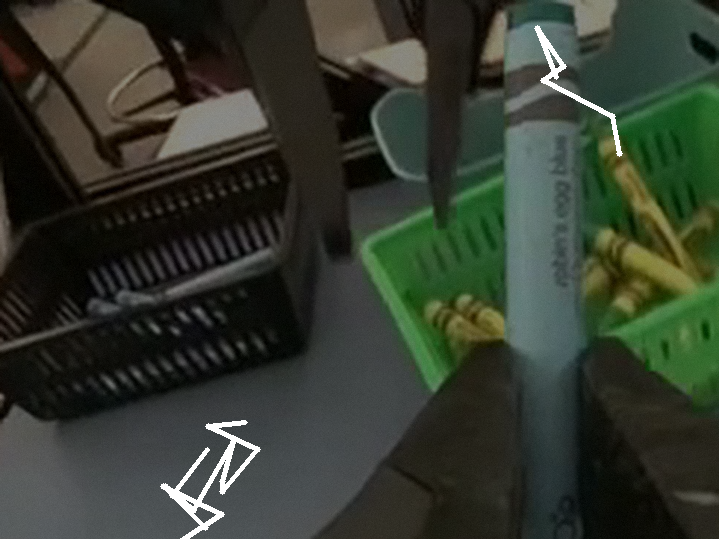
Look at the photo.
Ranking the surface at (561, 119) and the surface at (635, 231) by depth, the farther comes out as the surface at (635, 231).
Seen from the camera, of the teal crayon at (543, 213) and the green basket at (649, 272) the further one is the green basket.
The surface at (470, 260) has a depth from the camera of 37.1 centimeters.
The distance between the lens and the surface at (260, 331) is 40.9 centimeters.
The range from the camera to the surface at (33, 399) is 43.1 centimeters.
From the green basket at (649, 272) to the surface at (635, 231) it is 4.5 centimeters.
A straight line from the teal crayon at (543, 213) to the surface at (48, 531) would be 33.8 centimeters long.
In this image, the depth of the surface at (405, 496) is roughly 7.1 centimeters.
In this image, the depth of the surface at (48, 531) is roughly 39.2 centimeters.
